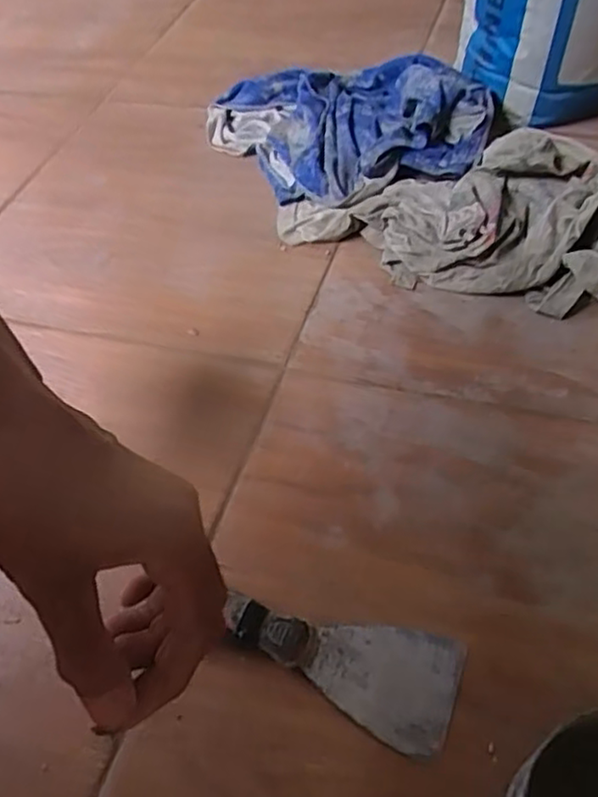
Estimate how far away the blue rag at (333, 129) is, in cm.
74.6
